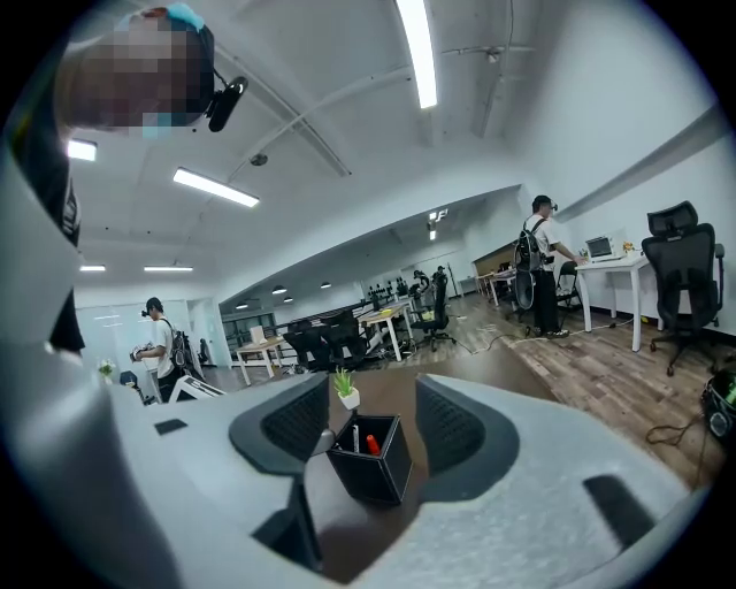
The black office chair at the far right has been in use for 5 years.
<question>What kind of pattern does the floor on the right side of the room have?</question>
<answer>The floor has a wood-grain plank pattern.</answer>
<question>Farther one, the surface at <271, 191> or the slim white pen at pixel <355, 437>?</question>
<answer>surface at <271, 191></answer>
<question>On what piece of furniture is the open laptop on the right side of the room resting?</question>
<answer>The laptop is resting on a white table.</answer>
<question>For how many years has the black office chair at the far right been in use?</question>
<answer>The chair has been in use for 5 years.</answer>
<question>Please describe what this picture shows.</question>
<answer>The picture is a wide-angle view, past the jaws of a gripper, of a black pen holder and a small potted plant on a brown surface, with people wearing backpacks, desks and office chairs in a large white room behind them.</answer>
